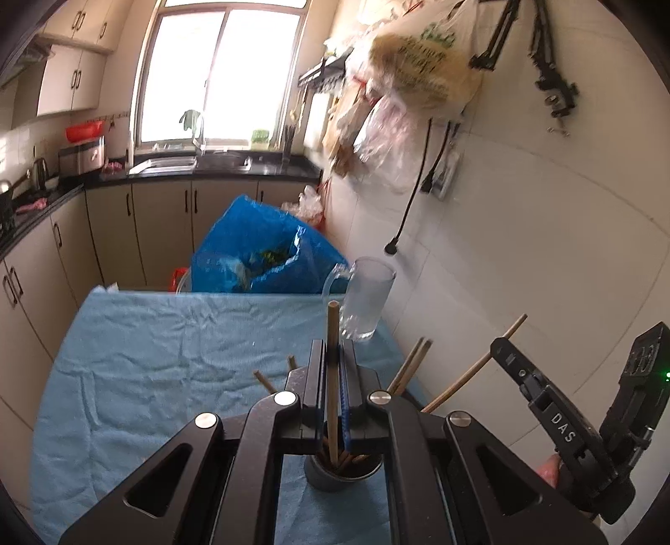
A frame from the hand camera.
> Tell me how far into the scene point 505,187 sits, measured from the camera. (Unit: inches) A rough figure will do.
Its depth is about 15 inches.
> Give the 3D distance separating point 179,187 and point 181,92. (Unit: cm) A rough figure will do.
Roughly 91 centimetres in a straight line.
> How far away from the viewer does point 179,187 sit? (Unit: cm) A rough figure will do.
It's about 112 centimetres away.
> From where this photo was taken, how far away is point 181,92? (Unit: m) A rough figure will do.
About 1.24 metres.
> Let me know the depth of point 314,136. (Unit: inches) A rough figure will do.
I'd estimate 54 inches.
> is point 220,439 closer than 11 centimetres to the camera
yes
